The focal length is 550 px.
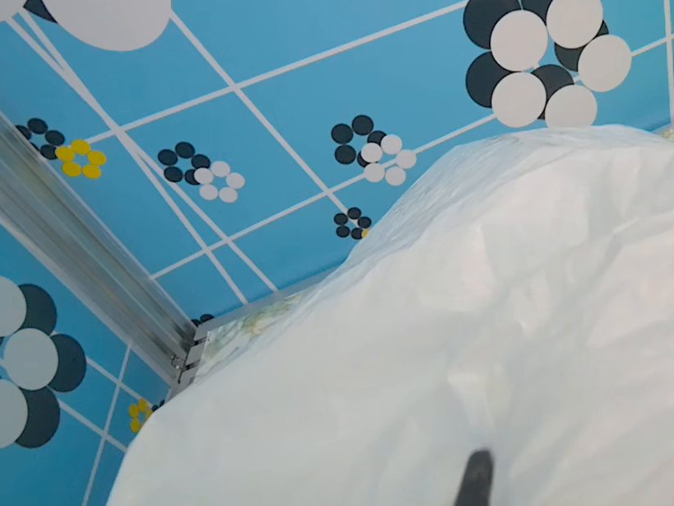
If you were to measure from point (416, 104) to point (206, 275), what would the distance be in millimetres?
279

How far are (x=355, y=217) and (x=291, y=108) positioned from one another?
126 millimetres

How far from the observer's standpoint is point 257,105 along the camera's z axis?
20.74 inches

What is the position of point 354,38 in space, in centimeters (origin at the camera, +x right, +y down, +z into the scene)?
(1.6, -17.8, 48.4)

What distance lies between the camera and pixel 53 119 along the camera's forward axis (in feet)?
1.79

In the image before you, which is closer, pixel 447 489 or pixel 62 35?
pixel 447 489

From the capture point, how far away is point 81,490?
0.56 meters

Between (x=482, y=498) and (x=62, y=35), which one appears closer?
(x=482, y=498)

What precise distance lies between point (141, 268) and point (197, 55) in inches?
8.83

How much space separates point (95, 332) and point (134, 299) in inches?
1.55

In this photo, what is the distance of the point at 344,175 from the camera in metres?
0.56

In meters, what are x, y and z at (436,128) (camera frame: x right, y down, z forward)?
(0.098, -0.114, 0.529)

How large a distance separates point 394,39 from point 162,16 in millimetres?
188

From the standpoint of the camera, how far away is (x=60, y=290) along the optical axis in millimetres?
593

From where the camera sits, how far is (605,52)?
0.47 m

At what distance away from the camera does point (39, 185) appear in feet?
1.85

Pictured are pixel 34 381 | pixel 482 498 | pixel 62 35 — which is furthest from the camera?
pixel 34 381

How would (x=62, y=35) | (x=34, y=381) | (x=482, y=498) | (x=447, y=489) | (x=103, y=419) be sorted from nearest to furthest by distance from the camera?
1. (x=482, y=498)
2. (x=447, y=489)
3. (x=62, y=35)
4. (x=34, y=381)
5. (x=103, y=419)

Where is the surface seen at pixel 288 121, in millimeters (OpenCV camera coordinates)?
(-40, -117, 535)

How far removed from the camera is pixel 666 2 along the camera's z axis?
0.43 metres

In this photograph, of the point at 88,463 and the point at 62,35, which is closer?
the point at 62,35

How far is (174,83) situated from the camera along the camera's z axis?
1.706ft

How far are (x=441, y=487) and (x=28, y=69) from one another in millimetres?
509
